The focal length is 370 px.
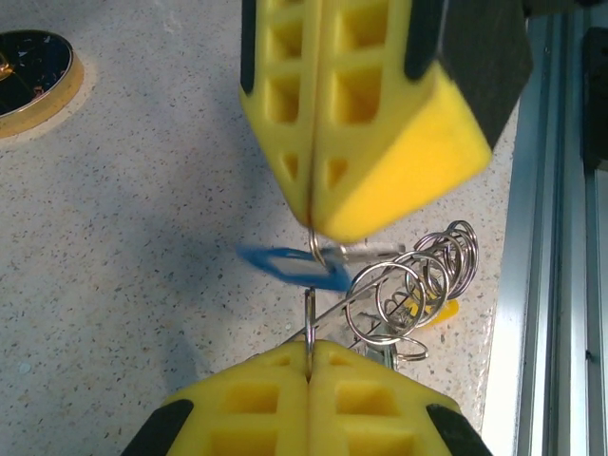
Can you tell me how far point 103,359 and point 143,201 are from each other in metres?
0.127

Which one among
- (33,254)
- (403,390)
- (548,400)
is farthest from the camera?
(33,254)

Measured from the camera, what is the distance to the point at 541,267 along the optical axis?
262 mm

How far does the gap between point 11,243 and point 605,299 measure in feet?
1.440

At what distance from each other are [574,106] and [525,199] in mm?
129

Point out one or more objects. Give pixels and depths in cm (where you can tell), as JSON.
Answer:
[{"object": "blue tag", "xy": [284, 266]}, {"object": "metal rail", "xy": [551, 286], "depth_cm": 25.5}, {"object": "yellow tag", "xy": [443, 313]}]

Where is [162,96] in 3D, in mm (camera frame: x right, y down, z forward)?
(-144, -134, 376)

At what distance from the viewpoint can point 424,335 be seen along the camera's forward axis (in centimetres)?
23.9

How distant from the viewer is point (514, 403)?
21.7cm

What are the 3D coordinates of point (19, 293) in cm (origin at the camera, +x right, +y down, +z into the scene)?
(-20.8, 4.8, 26.8)

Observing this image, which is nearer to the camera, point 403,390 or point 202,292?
point 403,390

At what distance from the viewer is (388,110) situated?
6.3 centimetres

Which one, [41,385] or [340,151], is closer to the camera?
[340,151]

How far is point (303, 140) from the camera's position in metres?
0.077

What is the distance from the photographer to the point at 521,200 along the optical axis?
292 mm

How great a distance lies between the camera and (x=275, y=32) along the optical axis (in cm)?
8.1

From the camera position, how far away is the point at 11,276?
275mm

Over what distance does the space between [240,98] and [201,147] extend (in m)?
0.264
